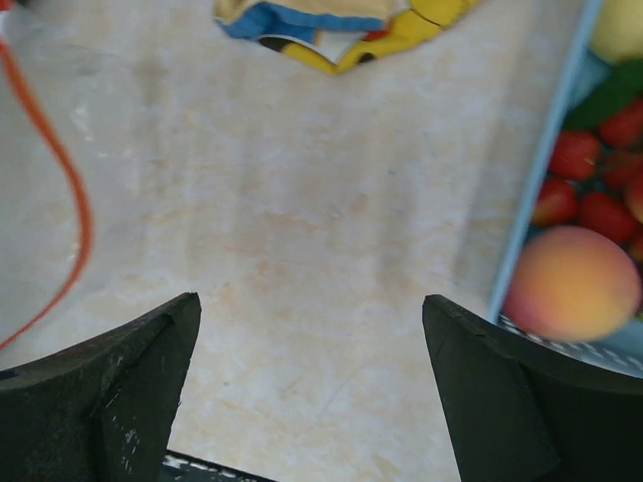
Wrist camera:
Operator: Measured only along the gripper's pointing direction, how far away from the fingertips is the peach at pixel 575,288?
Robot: 5.0 centimetres.
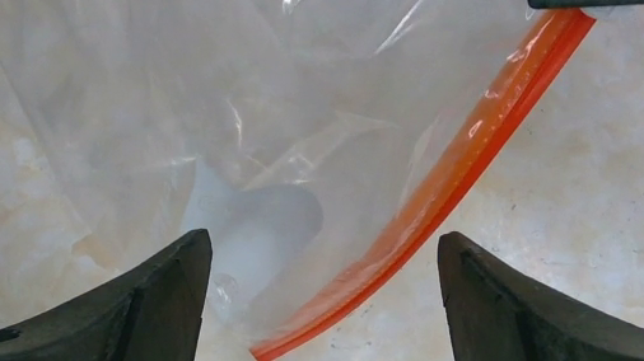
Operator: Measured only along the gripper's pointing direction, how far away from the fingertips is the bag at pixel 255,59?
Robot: 18.2 centimetres.
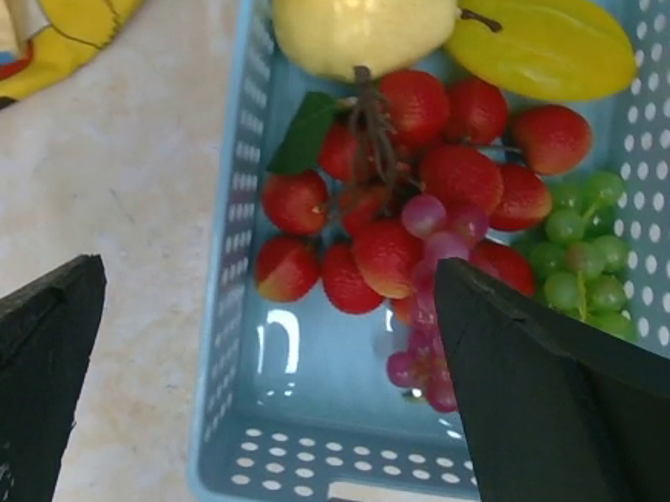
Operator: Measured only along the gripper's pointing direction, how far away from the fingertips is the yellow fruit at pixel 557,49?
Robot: 15.0 centimetres.
